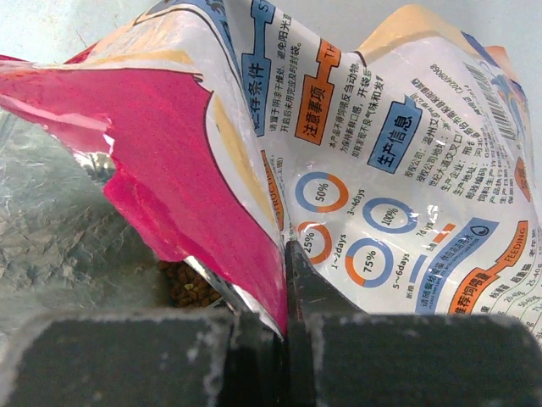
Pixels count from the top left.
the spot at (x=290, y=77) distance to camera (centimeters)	16.6
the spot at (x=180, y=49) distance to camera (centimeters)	9.8
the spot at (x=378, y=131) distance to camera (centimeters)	17.6
